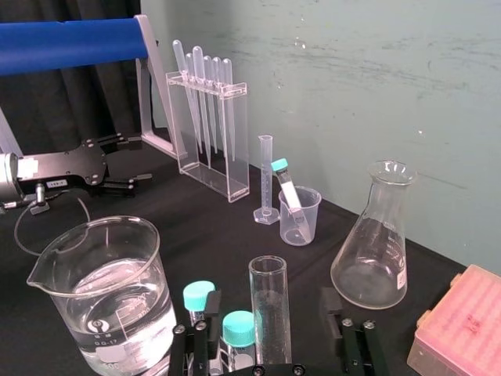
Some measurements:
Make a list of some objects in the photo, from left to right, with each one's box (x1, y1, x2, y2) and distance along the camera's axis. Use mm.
- glass beaker: [27, 216, 176, 376], 287 mm
- clear test tube rack: [166, 71, 250, 203], 508 mm
- plastic pipette: [172, 40, 202, 153], 526 mm
- vial with teal cap: [183, 280, 223, 376], 201 mm
- plastic pipette: [186, 52, 203, 154], 504 mm
- plastic pipette: [193, 46, 211, 168], 480 mm
- plastic pipette: [204, 56, 218, 154], 472 mm
- plastic pipette: [213, 56, 227, 158], 453 mm
- plastic pipette: [222, 58, 235, 161], 441 mm
- vial with teal cap: [222, 311, 255, 372], 177 mm
- plastic pipette: [254, 135, 279, 225], 490 mm
- clear glass tube: [258, 135, 273, 209], 427 mm
- plastic pipette: [271, 158, 312, 243], 411 mm
- small plastic beaker: [279, 186, 322, 246], 431 mm
- glass beaker: [330, 161, 417, 309], 327 mm

